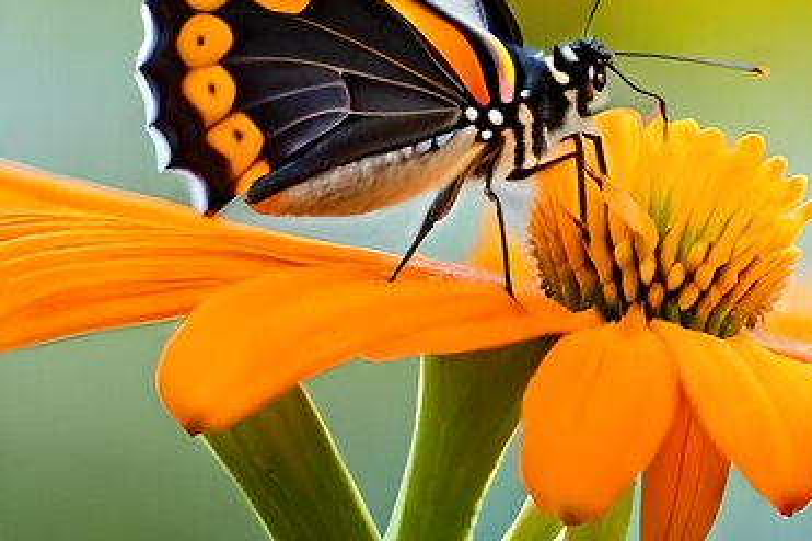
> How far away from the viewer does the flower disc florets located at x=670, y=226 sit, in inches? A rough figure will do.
Around 6 inches.
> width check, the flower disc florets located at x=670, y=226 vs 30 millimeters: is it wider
No.
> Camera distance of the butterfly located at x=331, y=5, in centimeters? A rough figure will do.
Around 15 centimeters.
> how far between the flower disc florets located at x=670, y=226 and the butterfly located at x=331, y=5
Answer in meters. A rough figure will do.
Around 0.03 meters.
